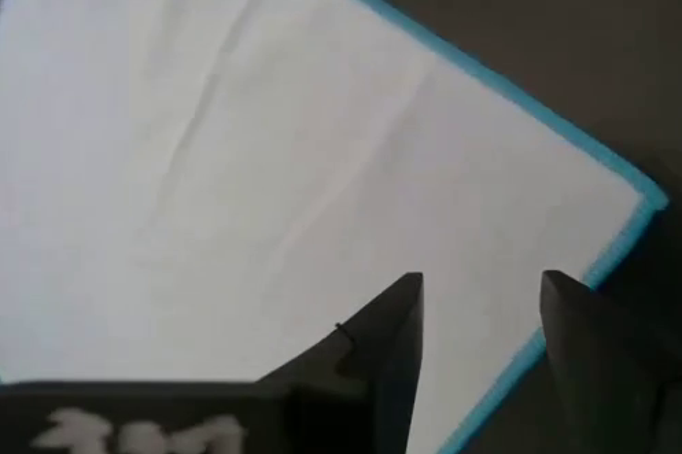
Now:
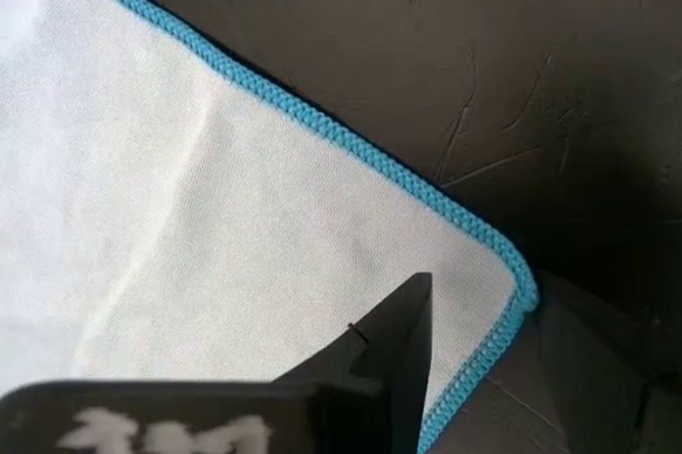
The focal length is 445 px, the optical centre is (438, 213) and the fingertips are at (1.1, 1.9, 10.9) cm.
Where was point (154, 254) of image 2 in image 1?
[356, 176]
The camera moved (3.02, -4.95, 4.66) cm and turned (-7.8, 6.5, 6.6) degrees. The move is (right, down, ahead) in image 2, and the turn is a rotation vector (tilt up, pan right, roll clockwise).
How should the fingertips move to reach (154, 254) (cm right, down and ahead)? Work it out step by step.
In image 1: (356, 176)
Lens distortion: small
With the camera's turn undone = (356, 176) rotated by (7.8, -6.5, -6.6) degrees = (293, 125)
Shift in x = 293 − 154 = 139 px
Pixels from centre = 293 − 438 = -145 px
Depth = (focal length × move right − pixels from centre × move ahead) / shift = (445 × 3.02 − (-145) × 4.66) / 139 = (1343.9 − (-675.7)) / 139 = 2019.6 / 139 = 14.5 cm
Right of the camera = (x − centre x) × depth / focal length = (154 − 438) × 14.5 / 445 = -9.3 cm
Down from the camera = (y − centre y) × depth / focal length = (254 − 213) × 14.5 / 445 = 1.3 cm
Offset = (right, down, depth) − fingertips = (-9.3, 1.3, 14.5) − (1.1, 1.9, 10.9) = (-10.4, -0.6, 3.6) cm
Is that point where the fingertips would close? no
